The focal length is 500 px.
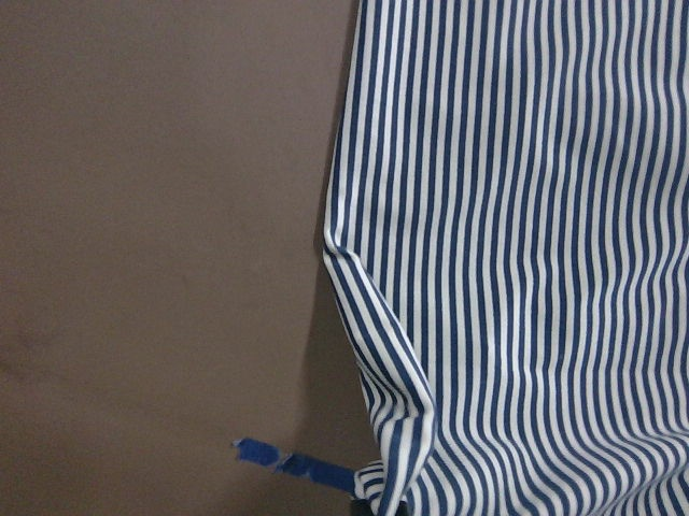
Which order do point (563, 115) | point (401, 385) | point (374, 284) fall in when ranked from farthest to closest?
point (563, 115) > point (374, 284) > point (401, 385)

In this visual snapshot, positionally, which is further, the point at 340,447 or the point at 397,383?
the point at 340,447

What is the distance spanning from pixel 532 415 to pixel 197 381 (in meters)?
0.162

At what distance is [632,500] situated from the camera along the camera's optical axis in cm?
24.4

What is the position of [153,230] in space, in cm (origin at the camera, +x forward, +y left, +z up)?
(22.6, 8.6, 1.4)

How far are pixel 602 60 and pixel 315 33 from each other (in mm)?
140

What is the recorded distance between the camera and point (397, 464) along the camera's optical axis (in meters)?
0.169

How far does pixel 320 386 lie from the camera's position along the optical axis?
0.766ft

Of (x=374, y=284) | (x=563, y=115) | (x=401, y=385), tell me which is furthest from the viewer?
(x=563, y=115)

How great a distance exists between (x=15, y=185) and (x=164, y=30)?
3.76 inches

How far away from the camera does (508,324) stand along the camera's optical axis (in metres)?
0.247

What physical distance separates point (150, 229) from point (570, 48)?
0.709ft

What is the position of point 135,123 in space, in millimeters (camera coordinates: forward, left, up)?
(224, 94, 62)

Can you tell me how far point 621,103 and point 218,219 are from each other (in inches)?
7.99

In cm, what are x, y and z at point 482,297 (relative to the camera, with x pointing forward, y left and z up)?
(24.4, -6.7, -1.8)

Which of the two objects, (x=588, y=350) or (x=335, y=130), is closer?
(x=335, y=130)

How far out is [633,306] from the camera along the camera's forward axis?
0.263 m

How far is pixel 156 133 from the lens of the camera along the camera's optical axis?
224mm

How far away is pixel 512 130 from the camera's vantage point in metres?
0.240

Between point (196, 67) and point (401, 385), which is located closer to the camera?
point (401, 385)

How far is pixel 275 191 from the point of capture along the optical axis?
22.9 centimetres

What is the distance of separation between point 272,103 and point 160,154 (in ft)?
0.181

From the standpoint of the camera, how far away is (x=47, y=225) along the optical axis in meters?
0.223
